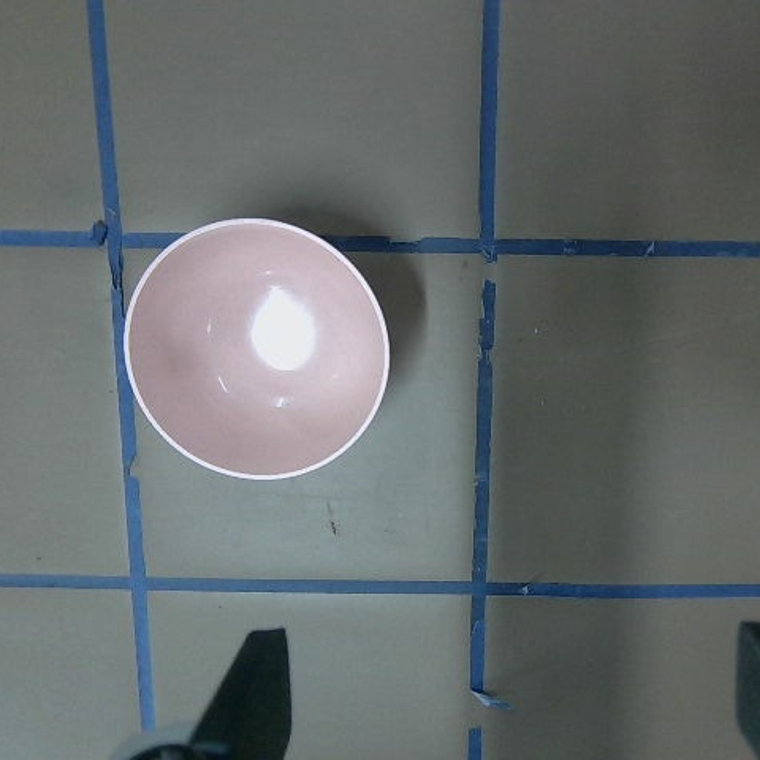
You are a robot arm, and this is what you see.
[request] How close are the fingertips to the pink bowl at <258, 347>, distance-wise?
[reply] 356mm.
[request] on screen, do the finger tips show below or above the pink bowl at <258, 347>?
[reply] Below.
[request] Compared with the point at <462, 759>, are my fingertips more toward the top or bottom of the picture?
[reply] Top.
